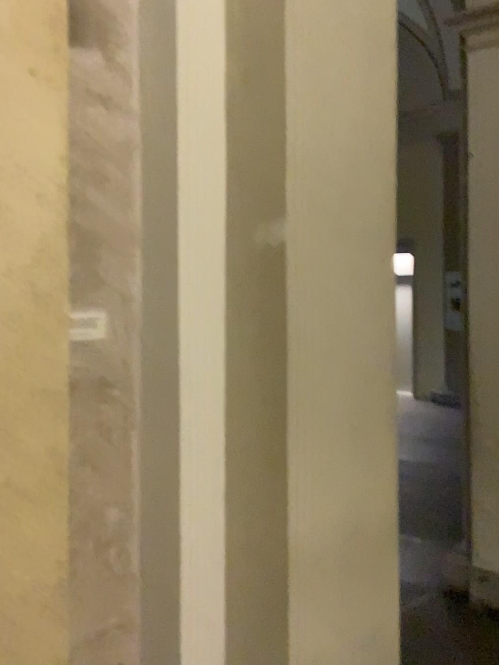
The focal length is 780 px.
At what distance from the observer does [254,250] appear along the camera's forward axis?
2.07 metres

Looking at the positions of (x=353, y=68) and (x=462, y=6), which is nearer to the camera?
(x=353, y=68)

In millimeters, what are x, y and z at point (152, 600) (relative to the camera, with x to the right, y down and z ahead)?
(-258, 713, 2119)

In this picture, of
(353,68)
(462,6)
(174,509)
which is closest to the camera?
(174,509)

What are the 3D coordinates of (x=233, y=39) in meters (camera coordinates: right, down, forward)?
(-0.04, -0.80, 2.09)

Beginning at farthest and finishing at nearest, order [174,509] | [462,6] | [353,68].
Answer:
[462,6], [353,68], [174,509]

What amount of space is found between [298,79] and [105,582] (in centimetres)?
142

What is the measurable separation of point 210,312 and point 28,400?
2.10ft

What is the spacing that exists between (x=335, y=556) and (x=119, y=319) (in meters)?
0.89

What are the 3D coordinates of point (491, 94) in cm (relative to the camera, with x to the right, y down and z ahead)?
(130, -128, 416)

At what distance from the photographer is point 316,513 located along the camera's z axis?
2.15 m

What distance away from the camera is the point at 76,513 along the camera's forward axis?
200 cm

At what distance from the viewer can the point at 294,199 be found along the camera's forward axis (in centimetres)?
204

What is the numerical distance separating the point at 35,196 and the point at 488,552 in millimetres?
3504

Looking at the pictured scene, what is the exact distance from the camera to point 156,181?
205cm

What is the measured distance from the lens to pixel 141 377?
82.6 inches

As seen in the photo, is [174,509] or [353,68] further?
[353,68]

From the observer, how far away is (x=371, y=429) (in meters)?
2.36

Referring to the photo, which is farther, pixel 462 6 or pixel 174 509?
pixel 462 6

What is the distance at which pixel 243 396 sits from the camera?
6.92ft

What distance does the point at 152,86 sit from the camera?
2049 millimetres

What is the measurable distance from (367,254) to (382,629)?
1.14m

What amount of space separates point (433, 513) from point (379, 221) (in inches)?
109
